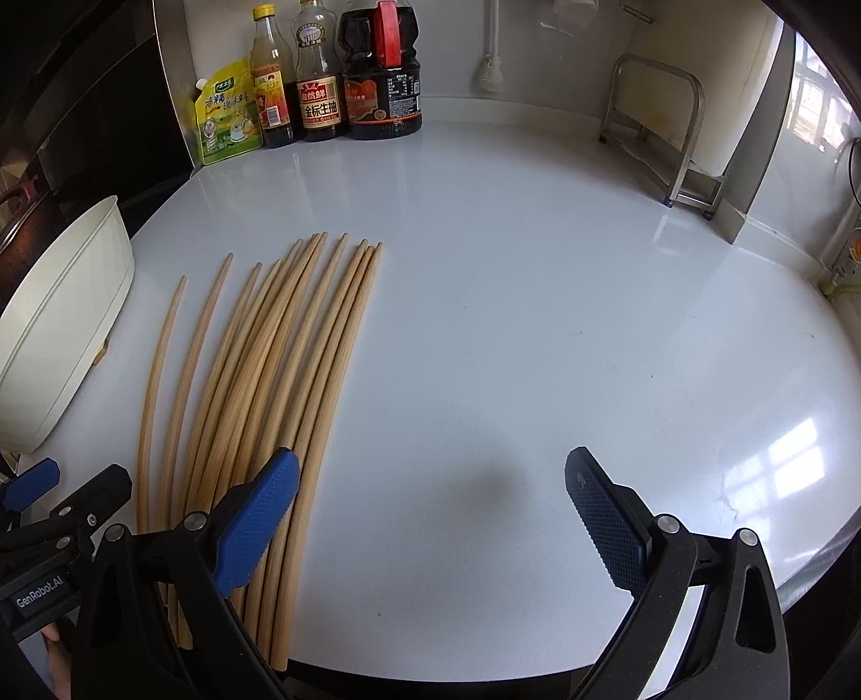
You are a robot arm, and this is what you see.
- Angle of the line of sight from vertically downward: 36 degrees
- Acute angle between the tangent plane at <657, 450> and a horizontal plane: 0 degrees
